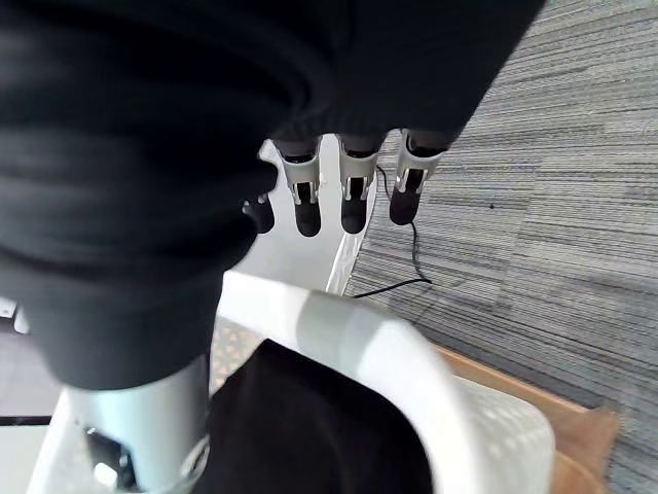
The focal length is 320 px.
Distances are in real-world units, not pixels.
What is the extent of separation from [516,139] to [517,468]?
0.673m

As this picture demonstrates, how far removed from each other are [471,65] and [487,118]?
0.768 m

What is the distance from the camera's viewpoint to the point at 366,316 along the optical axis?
0.136 metres

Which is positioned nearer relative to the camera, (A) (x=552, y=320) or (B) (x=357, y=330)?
(B) (x=357, y=330)

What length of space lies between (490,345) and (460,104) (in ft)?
1.887

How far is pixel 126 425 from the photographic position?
0.223ft

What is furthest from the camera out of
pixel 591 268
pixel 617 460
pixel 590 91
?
pixel 590 91

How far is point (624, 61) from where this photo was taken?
0.537 meters

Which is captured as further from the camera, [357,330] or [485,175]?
[485,175]

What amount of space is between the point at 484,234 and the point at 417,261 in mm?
139

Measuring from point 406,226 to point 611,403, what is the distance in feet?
1.506

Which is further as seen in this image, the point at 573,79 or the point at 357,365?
the point at 573,79

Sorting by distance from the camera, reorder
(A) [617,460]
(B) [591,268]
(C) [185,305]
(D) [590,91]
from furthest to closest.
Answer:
1. (D) [590,91]
2. (B) [591,268]
3. (A) [617,460]
4. (C) [185,305]

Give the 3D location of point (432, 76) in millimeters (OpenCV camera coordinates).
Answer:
(24, -37, 65)

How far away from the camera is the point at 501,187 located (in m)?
0.630

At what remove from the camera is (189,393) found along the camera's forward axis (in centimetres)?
7.3

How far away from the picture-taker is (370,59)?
58 millimetres

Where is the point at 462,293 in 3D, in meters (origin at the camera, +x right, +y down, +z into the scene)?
(0.281, 0.059, 0.616)

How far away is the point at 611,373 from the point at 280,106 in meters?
0.591

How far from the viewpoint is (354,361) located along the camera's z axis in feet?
0.440

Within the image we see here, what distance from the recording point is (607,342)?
17.92 inches

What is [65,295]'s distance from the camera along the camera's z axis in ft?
0.169

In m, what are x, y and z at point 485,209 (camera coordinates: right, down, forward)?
(0.337, -0.104, 0.637)
